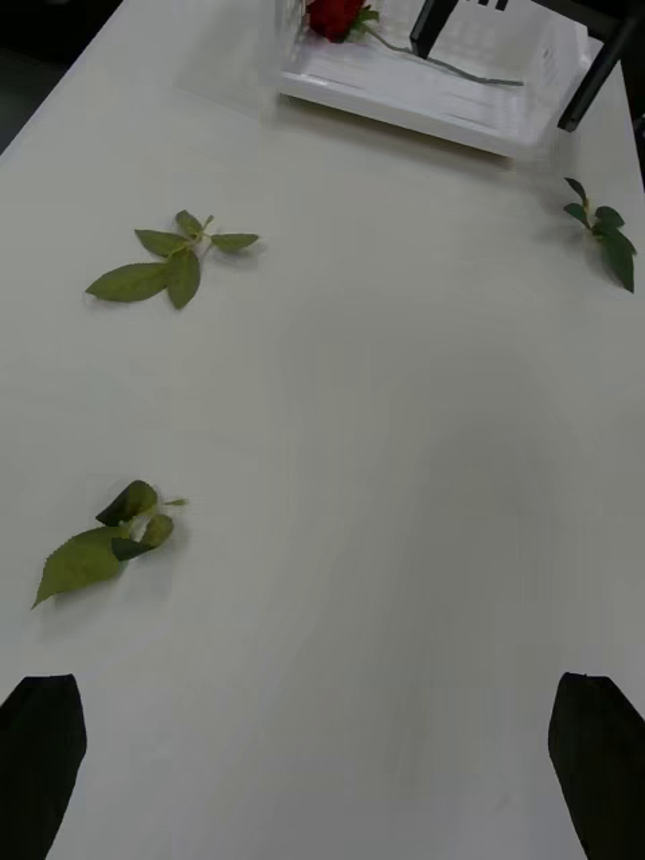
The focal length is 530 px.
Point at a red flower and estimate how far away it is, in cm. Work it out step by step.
Position in the image: (333, 15)
Edges: (308, 21), (352, 21)
Span in the image = 352 − 308 = 44 px
Actual span ≈ 6.1 cm
Distance from the camera = focal length × actual span ÷ span in the image = 530 × 6.1 ÷ 44 = 73.5 cm
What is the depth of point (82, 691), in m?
0.33
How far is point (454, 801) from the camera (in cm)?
33.3
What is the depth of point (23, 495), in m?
0.38
